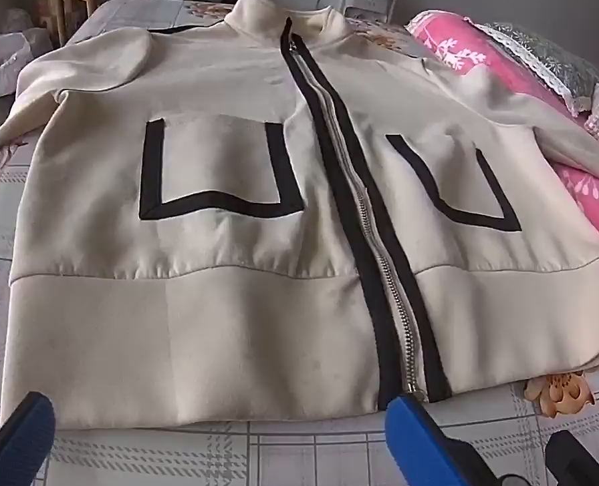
How much distance separates the camera from the point at (27, 31)? about 121.1 centimeters
Give the depth of the point at (210, 326) relative to the camera. about 21.5 centimeters
What depth does the camera see the point at (41, 242) at? about 22.1 centimeters
